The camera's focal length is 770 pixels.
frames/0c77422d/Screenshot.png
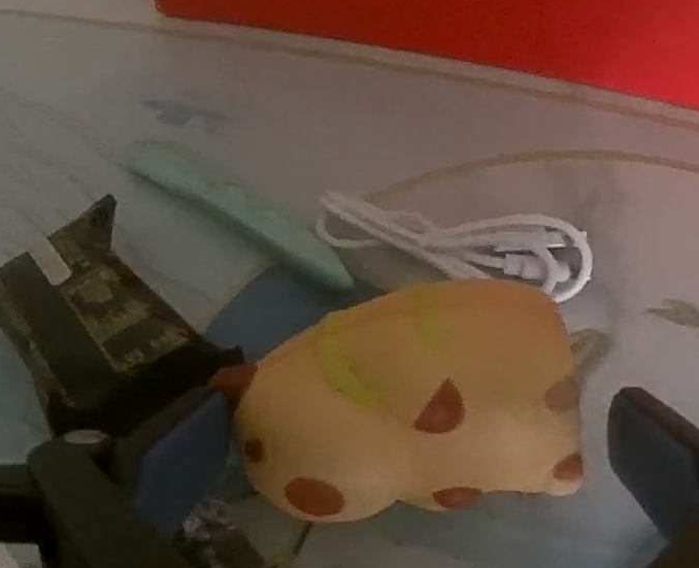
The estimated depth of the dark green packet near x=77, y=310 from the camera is 6.9 inches.
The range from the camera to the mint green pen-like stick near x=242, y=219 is 8.5 inches.
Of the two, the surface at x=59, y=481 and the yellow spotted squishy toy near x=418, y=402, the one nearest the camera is the surface at x=59, y=481.
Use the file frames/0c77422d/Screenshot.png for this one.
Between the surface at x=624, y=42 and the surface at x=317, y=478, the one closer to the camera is the surface at x=317, y=478.
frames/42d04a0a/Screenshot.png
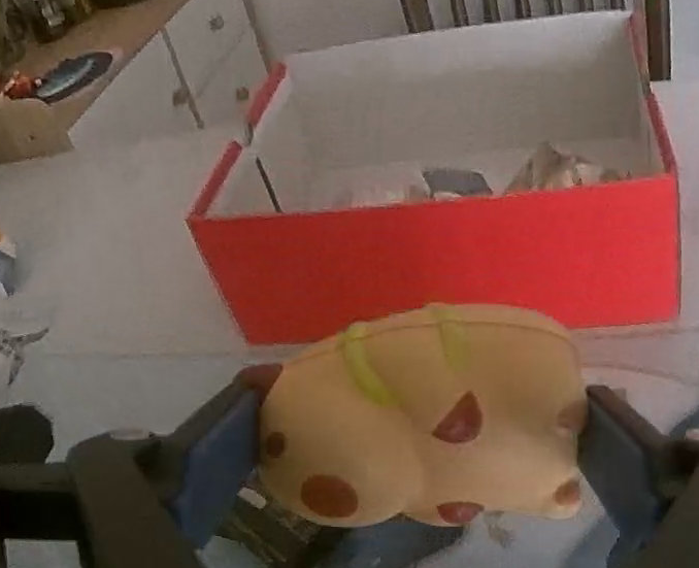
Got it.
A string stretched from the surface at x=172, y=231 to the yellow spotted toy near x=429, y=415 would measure 21.2 inches.
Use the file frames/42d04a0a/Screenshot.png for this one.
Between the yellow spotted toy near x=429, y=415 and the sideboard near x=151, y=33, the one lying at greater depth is the sideboard.
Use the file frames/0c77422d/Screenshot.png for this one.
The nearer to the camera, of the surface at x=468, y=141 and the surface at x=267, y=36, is the surface at x=468, y=141.
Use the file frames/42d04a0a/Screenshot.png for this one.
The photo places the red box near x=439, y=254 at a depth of 16.2 inches.
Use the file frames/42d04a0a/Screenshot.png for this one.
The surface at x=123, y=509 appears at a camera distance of 3.1 inches.
